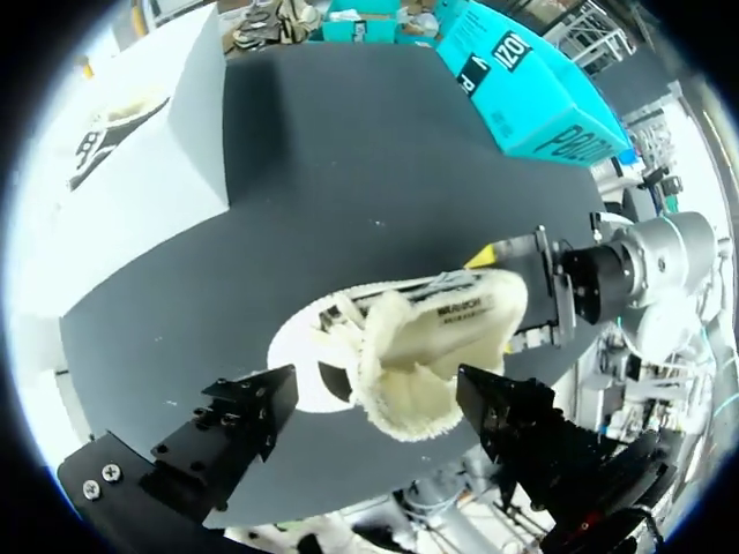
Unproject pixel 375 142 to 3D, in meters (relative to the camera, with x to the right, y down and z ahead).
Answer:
(0.000, -0.170, 0.260)

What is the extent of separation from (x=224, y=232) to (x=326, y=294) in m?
0.122

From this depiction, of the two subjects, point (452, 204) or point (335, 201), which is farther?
point (452, 204)

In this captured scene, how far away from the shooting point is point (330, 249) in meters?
0.236

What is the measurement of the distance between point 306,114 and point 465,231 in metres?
0.247

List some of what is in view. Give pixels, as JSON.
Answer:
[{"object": "fleecy tongue", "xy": [404, 404]}]

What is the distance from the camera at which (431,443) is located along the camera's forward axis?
24.9cm

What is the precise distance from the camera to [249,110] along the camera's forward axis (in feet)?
0.714

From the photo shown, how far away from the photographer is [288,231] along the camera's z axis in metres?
0.225

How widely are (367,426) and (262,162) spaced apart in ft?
1.005

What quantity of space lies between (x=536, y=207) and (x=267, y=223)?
406 mm

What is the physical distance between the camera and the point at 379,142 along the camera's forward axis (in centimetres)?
26.2

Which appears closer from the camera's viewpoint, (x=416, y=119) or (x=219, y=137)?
(x=219, y=137)

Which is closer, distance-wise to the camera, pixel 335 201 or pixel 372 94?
pixel 335 201

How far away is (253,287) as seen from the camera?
21.1 cm

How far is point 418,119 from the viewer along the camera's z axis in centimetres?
28.3

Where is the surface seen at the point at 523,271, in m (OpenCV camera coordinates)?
(0.216, -0.017, 0.311)

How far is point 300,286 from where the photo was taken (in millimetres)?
224
